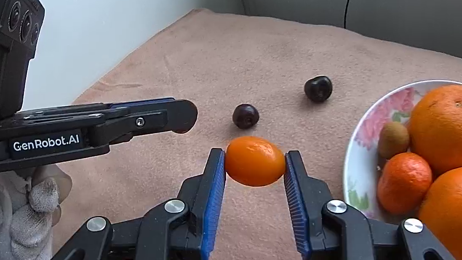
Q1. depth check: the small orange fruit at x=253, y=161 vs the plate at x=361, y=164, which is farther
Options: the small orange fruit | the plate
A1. the plate

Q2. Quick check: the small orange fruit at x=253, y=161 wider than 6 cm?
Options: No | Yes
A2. No

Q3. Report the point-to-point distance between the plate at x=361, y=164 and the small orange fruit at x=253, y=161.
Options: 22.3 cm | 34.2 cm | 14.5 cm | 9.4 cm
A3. 9.4 cm

